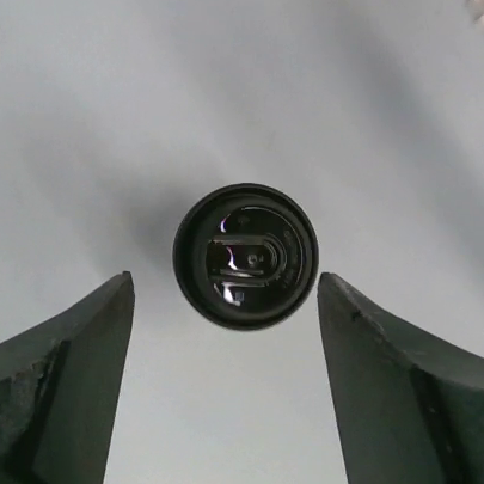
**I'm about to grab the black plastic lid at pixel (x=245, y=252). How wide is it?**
87 millimetres

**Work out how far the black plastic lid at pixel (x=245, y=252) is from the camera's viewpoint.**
273 millimetres

